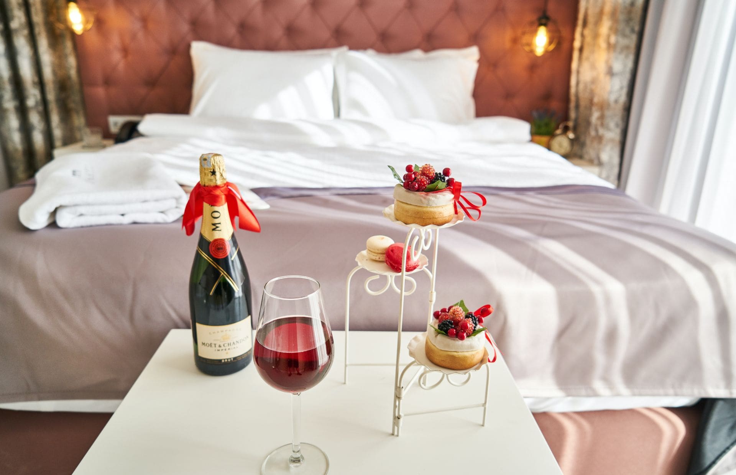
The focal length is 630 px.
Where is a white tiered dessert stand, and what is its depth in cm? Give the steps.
Pixel: (419, 339)
Endpoints: (393, 207), (426, 411)
Size in pixels = sqrt((426 - 393)^2 + (411 - 207)^2) = 207 px
Real size: about 29.4 cm
Depth = focal length * real size / size in pixels = 630 * 29.4 / 207 = 89.5 cm
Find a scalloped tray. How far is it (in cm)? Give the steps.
Pixel: (431, 365)
Endpoints: (408, 348), (480, 368)
Size in pixels = sqrt((480 - 408)^2 + (368 - 348)^2) = 75 px
Real size: about 10.3 cm
Depth = focal length * real size / size in pixels = 630 * 10.3 / 75 = 86.5 cm
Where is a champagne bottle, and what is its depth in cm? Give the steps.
Pixel: (218, 286)
Endpoints: (211, 154), (222, 374)
Size in pixels = sqrt((222 - 211)^2 + (374 - 154)^2) = 220 px
Real size: about 34.2 cm
Depth = focal length * real size / size in pixels = 630 * 34.2 / 220 = 97.9 cm
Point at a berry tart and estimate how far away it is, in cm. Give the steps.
Pixel: (457, 337)
Endpoints: (438, 365), (483, 305)
Size in pixels = sqrt((483 - 438)^2 + (365 - 305)^2) = 75 px
Real size: about 10.1 cm
Depth = focal length * real size / size in pixels = 630 * 10.1 / 75 = 84.8 cm
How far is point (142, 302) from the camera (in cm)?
115.0
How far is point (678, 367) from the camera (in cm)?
118.6
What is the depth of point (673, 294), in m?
1.183
